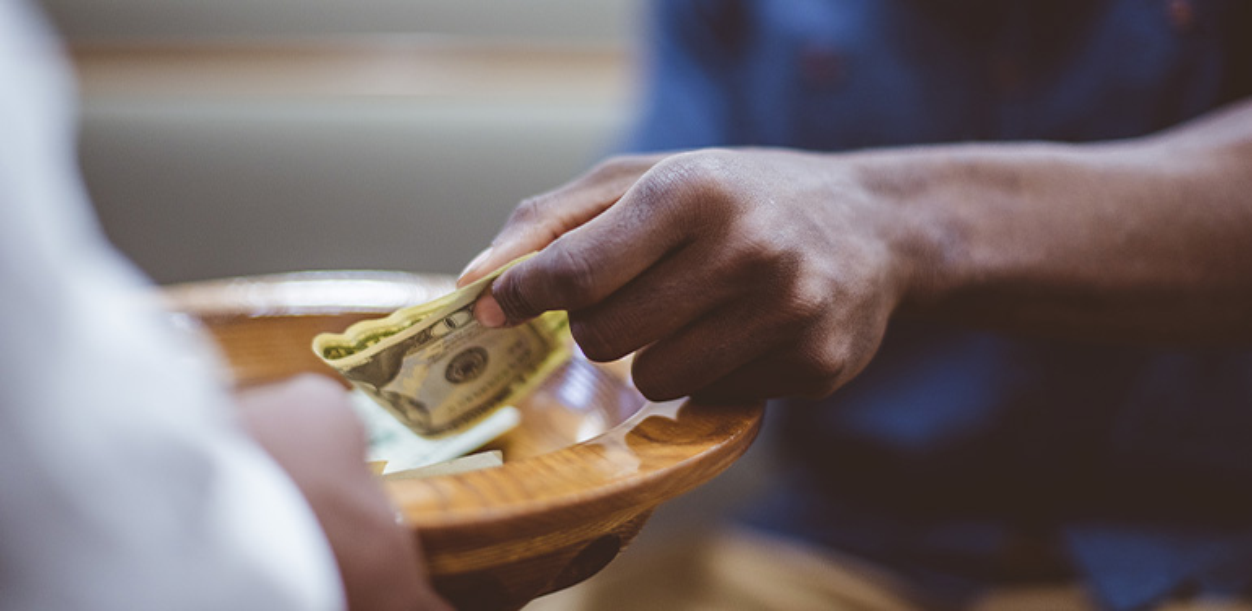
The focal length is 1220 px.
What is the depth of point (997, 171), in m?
0.454
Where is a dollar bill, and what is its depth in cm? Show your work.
Pixel: (444, 359)
Edges: (327, 363), (568, 353)
Apparent span = sqrt((568 - 327)**2 + (363 - 353)**2) = 241 px
True span ~ 8.2 cm
Depth = focal length * true span / apparent span = 1220 * 8.2 / 241 = 41.5 cm
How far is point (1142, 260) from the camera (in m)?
0.458
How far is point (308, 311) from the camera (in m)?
0.515
